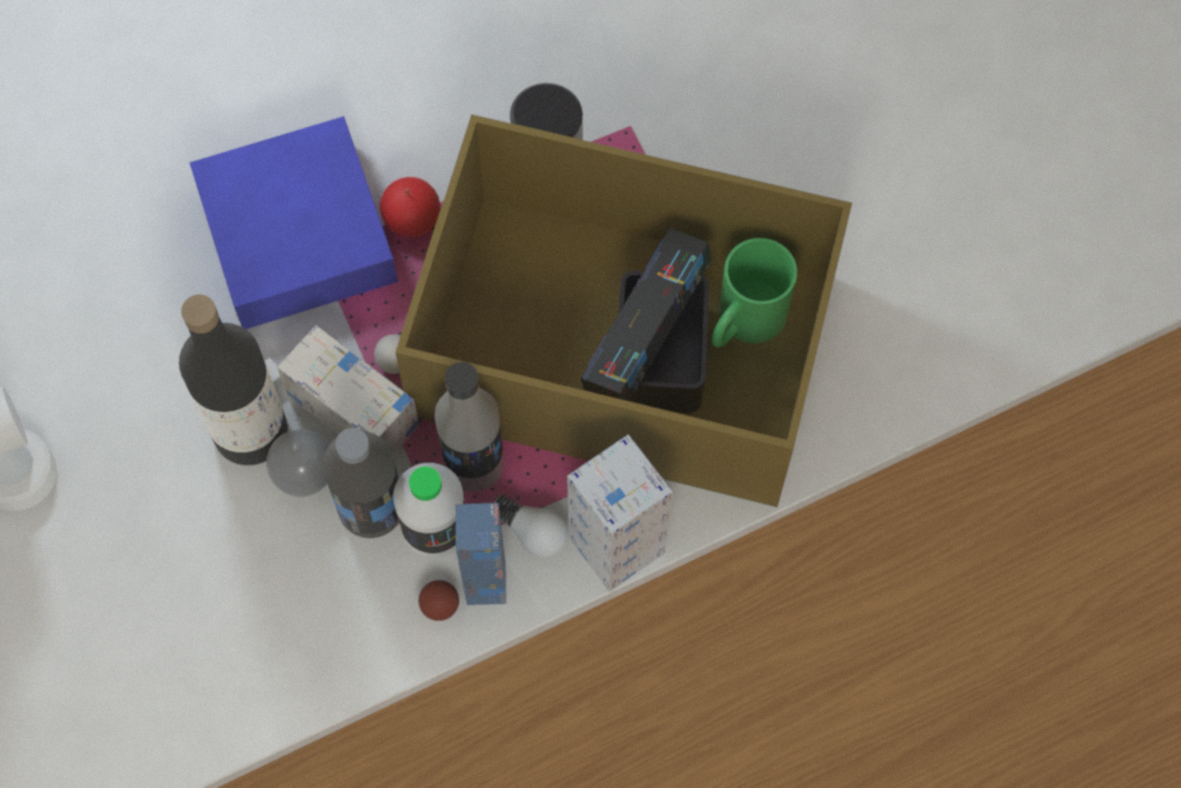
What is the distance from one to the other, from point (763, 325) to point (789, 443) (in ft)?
0.685

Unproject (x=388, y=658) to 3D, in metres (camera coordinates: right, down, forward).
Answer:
(-0.195, 0.255, 2.010)

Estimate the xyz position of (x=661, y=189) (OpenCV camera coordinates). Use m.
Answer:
(0.070, -0.202, 2.059)

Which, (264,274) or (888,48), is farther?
(888,48)

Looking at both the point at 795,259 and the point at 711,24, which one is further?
the point at 711,24

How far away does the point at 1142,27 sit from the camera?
89.27 inches

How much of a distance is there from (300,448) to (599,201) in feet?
1.297

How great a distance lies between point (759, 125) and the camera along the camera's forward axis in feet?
7.292

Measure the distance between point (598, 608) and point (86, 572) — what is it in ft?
3.064

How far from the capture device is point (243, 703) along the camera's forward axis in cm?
199.4

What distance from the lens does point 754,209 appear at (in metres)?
2.047

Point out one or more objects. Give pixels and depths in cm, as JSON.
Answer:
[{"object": "box", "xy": [647, 316], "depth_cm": 202.2}, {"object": "ball", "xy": [297, 462], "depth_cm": 201.4}]

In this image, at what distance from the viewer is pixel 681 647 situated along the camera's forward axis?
2.799 m

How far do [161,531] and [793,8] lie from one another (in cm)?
88.0

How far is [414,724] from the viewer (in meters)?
2.760

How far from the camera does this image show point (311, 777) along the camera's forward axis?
273.4 cm

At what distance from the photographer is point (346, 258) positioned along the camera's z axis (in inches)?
82.58
